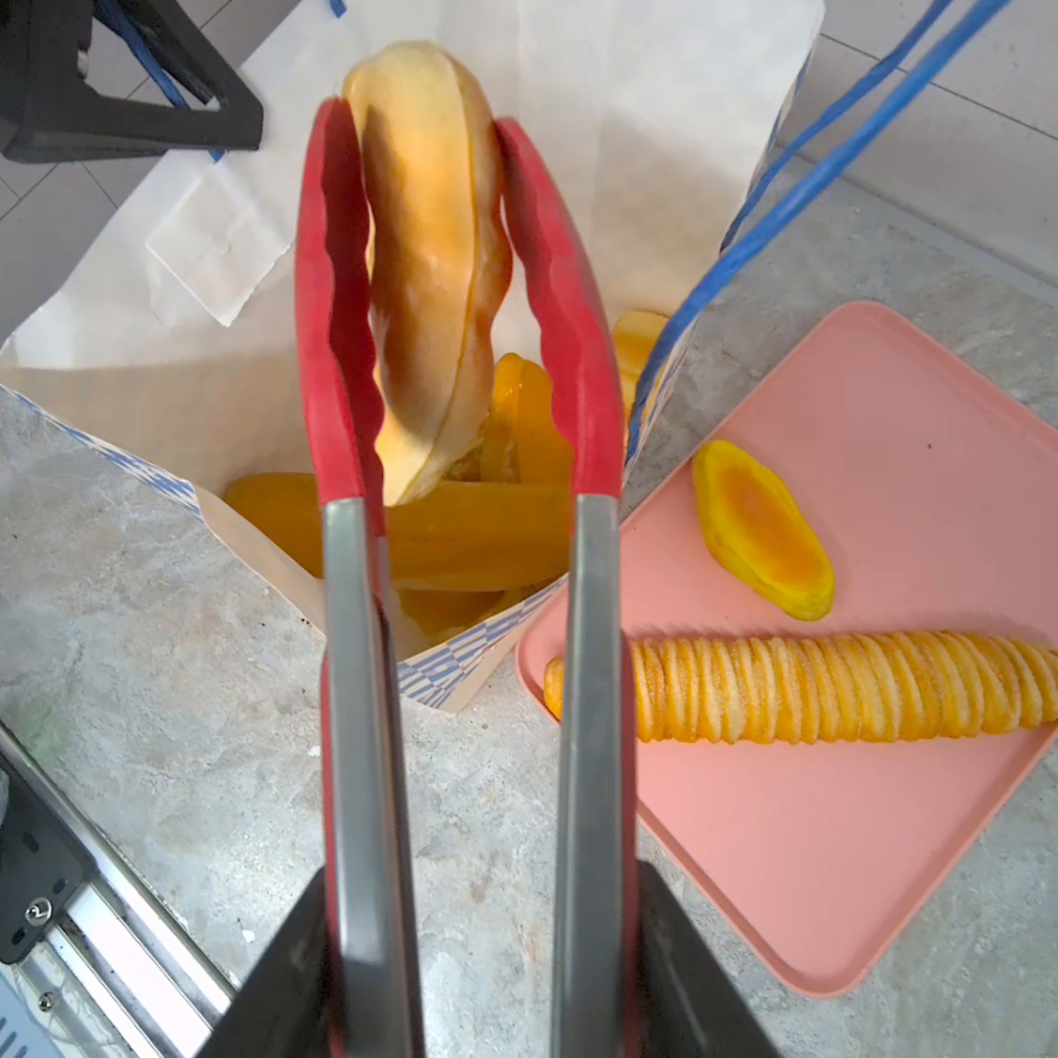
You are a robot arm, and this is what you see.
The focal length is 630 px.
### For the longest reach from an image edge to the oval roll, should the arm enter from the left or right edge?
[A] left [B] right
A

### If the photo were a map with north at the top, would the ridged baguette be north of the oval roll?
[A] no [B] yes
A

